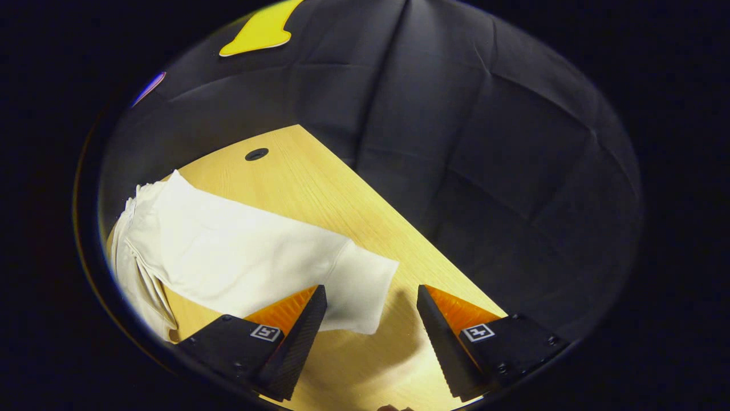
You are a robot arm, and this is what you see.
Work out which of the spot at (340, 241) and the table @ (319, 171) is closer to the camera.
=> spot at (340, 241)
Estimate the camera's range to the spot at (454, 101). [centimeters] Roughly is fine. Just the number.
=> 32
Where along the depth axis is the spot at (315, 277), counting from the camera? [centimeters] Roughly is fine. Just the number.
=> 15
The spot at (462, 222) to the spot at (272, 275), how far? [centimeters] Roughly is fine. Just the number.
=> 50
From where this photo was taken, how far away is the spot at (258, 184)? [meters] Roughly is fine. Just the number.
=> 0.25
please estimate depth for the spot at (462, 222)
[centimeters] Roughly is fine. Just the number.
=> 48
